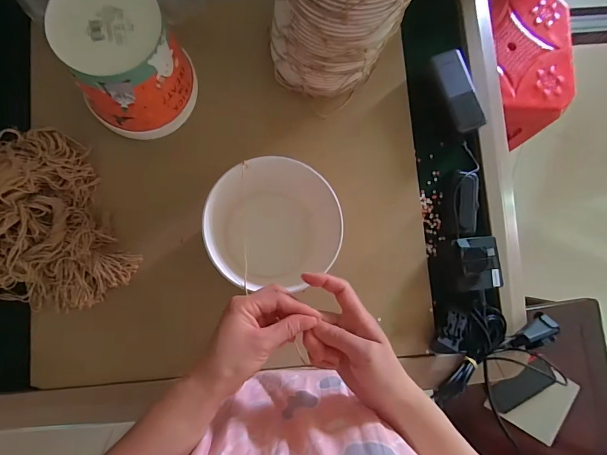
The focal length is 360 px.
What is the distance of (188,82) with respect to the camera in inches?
20.54

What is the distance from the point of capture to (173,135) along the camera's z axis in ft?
1.89

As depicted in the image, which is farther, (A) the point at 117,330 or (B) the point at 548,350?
(B) the point at 548,350

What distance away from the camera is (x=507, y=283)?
60.6 cm

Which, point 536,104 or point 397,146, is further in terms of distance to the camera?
point 536,104

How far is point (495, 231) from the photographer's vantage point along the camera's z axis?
23.86 inches

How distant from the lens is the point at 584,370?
0.94 meters

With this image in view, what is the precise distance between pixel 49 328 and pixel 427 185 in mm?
614

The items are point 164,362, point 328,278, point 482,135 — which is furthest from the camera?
point 482,135

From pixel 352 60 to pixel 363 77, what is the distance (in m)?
0.12

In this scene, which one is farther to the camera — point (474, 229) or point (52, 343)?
point (474, 229)

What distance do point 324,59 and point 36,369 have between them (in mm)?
584

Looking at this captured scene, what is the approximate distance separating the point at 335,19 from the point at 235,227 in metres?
0.29

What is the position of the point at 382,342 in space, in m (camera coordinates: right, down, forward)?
(0.071, 0.105, 0.338)

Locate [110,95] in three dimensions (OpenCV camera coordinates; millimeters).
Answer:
(-235, -160, 425)

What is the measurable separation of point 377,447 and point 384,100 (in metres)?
0.50

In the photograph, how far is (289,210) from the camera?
0.53 metres

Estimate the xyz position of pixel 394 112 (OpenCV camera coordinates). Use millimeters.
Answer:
(145, -187, 604)

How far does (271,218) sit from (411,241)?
22.7 centimetres

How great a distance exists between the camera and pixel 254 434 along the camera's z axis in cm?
35.0

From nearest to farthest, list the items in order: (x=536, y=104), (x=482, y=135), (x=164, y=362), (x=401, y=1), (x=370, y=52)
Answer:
(x=401, y=1) → (x=370, y=52) → (x=164, y=362) → (x=482, y=135) → (x=536, y=104)

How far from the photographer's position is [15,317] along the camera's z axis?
55.2 centimetres

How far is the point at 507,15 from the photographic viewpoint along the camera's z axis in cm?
87.7
